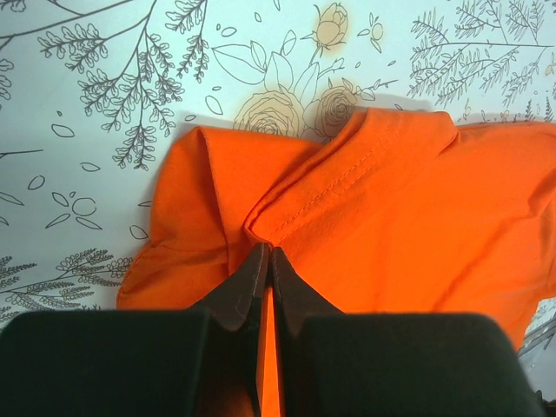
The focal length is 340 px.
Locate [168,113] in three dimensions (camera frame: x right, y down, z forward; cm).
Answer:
(-4.0, -3.8, 13.3)

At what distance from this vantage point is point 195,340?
0.104ft

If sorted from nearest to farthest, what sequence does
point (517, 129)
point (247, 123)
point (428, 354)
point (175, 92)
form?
point (428, 354) → point (175, 92) → point (247, 123) → point (517, 129)

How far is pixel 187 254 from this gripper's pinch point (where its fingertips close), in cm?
3.7

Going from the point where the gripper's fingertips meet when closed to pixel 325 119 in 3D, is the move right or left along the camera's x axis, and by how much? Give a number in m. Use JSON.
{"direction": "right", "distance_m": 0.029}

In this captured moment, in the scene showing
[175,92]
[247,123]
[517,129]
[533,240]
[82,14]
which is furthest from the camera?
[533,240]

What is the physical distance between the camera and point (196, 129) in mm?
135

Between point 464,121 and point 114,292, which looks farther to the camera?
point 464,121

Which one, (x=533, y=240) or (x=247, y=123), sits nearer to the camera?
(x=247, y=123)

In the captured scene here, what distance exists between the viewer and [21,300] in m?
0.131

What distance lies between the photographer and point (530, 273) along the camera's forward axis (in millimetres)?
447

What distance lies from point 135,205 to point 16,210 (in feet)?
0.132

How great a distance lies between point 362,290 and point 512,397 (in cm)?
22.8

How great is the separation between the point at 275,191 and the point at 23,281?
108mm

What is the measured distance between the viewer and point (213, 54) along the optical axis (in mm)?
133

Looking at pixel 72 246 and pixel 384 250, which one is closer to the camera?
pixel 72 246

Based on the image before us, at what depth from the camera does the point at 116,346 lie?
1.22 inches

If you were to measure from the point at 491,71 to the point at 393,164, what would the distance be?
131 millimetres

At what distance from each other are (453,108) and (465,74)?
2.2 centimetres

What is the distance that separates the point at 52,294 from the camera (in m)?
0.137

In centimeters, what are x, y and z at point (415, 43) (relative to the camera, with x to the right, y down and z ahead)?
(8.0, -9.3, 18.6)

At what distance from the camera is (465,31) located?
0.666ft

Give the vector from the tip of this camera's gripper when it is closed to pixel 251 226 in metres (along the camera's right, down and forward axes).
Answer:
(-0.008, -0.011, 0.009)

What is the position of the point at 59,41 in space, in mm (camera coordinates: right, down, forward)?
(-67, -54, 106)

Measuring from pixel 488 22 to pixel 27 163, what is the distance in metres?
0.261

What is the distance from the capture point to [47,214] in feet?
0.407

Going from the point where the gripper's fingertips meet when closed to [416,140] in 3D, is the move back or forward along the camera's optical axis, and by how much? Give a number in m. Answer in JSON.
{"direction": "forward", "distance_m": 0.028}
